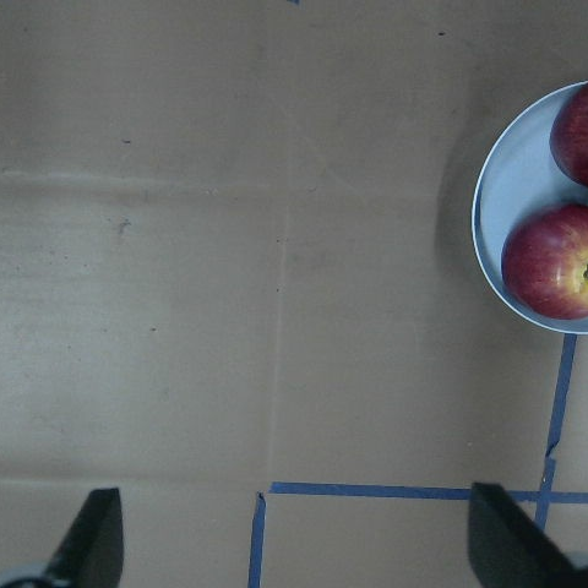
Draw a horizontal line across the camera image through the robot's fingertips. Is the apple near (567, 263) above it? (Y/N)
Y.
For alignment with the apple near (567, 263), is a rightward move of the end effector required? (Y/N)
Y.
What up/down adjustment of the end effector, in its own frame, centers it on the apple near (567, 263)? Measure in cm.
5.9 centimetres up.
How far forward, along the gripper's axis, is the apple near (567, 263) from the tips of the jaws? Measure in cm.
Approximately 21.0 centimetres.
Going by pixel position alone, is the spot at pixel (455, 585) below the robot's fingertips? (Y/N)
Y.
